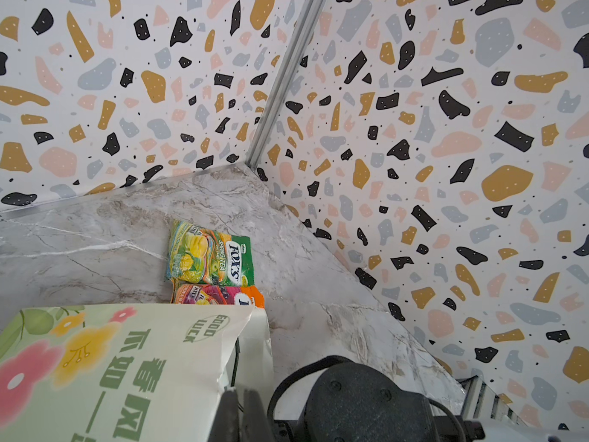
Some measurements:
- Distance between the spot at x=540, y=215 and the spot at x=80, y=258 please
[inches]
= 30.1
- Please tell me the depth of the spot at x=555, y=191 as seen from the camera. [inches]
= 21.8
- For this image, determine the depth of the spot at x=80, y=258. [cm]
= 39.6
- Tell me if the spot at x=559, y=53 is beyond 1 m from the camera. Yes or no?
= No
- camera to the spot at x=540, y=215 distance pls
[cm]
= 56.8
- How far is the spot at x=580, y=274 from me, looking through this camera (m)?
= 0.559
